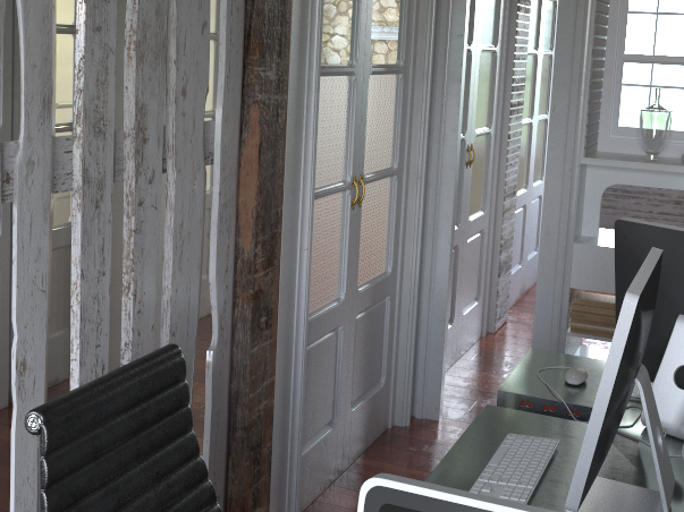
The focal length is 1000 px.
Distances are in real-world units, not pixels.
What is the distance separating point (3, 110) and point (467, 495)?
3.54m

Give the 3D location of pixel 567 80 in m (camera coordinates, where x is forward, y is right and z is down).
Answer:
(3.99, 0.90, -0.70)

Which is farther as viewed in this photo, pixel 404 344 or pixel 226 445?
pixel 404 344

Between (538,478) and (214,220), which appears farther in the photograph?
(214,220)

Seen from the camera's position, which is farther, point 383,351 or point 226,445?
point 383,351

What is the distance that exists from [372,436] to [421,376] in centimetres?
41

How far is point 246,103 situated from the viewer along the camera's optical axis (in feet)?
9.08

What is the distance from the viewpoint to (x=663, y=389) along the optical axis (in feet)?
7.96

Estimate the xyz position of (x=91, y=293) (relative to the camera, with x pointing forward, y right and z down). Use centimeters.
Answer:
(222, -55, 8)

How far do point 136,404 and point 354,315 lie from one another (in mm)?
2021

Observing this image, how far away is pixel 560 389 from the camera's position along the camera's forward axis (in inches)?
107

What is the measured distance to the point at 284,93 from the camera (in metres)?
2.88

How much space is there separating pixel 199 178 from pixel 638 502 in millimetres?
1292

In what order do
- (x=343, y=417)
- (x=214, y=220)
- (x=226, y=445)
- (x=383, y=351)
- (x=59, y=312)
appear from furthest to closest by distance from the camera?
(x=59, y=312) > (x=383, y=351) > (x=343, y=417) > (x=226, y=445) > (x=214, y=220)

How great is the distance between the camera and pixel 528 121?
20.6 ft

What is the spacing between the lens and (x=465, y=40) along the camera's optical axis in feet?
13.6

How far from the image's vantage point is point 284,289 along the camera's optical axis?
3061mm

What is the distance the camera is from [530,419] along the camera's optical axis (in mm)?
2485

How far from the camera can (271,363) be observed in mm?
3050

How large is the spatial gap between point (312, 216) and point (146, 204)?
84 centimetres

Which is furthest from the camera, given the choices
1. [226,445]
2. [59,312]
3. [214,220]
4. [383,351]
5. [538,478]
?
[59,312]

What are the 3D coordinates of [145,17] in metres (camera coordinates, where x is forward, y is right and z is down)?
(2.26, -0.45, -0.55)

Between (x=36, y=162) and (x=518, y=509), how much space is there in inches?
54.2
